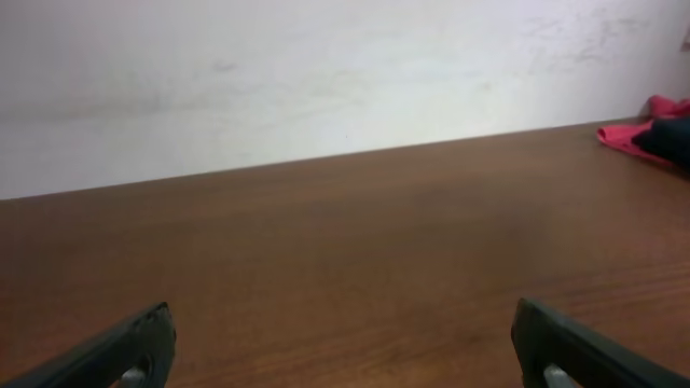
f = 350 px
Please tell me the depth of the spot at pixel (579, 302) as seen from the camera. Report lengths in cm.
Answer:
I'd say 32.1 centimeters.
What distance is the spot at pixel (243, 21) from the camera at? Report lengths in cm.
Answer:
The depth is 52.5 centimeters.
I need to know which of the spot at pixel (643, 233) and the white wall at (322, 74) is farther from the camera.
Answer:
The farther one is the white wall at (322, 74).
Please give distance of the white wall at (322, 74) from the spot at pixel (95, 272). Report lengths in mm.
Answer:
Straight line: 426 millimeters.
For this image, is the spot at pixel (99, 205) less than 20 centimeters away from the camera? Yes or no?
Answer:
no
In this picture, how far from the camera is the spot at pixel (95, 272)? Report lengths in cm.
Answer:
Around 40.2 centimeters.
